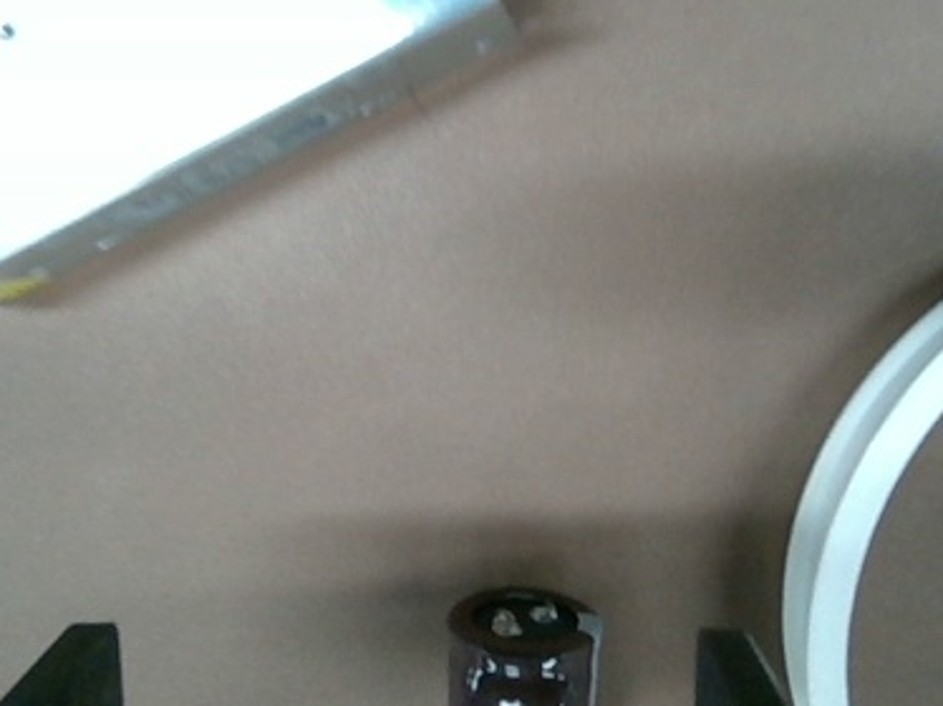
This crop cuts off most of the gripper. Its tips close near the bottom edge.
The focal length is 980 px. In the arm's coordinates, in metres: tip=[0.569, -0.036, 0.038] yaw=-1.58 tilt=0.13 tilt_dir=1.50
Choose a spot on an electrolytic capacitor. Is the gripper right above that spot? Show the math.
Electrolytic capacitor: at (520, 641)
Going straight down, the gripper lands at: (449, 585)
Gap right in the image ≈ 0.017 m
Gap up in the image ≈ -0.002 m
Image right, in the arm's axes = (cos(yaw), sin(yaw)) = (cos(-1.58), sin(-1.58)) = (-0.009, -1.000)
Image up, in the arm's axes = (-sin(yaw), cos(yaw)) = (1.000, -0.009)
Move = gap right × image right + gap up × image up = 0.017 × (-0.009, -1.000) + (-0.002) × (1.000, -0.009) = (-0.002, -0.017) m
Goal = tip + move = (0.569, -0.036) + (-0.002, -0.017) = (0.567, -0.053) m
Length of the move = √((-0.002)² + (-0.017)²) = 0.017 m
Lined up (within 0.02 m)? 0.017 < 0.02, so yes
